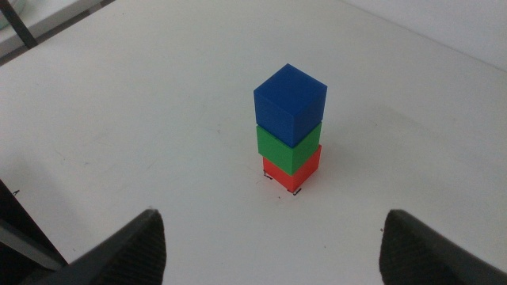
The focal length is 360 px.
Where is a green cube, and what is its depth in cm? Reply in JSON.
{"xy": [287, 157], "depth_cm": 38.5}
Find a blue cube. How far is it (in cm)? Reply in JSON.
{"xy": [289, 96], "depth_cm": 33.4}
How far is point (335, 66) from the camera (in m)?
0.562
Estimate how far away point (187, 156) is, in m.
0.483
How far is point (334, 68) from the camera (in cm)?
56.0
